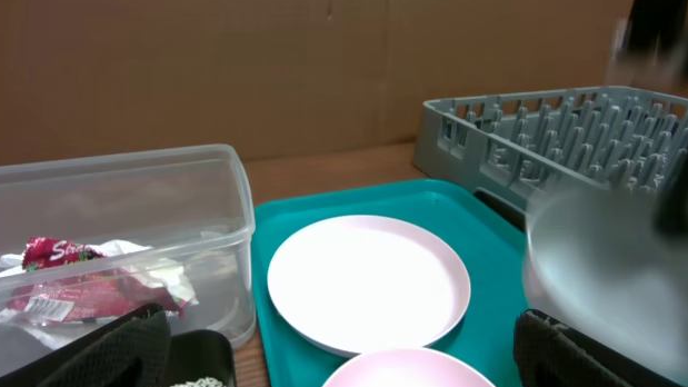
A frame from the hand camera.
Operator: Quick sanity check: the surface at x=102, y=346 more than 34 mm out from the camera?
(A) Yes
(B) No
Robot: (A)
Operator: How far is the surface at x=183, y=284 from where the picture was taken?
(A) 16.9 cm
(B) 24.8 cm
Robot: (B)
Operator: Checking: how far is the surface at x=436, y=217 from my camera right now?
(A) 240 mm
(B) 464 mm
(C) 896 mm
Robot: (B)
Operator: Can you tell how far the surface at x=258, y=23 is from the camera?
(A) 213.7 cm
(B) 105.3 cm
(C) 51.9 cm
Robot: (C)
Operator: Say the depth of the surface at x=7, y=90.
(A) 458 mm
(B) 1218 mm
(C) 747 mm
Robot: (A)
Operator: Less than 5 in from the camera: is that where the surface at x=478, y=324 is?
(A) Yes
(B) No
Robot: (B)
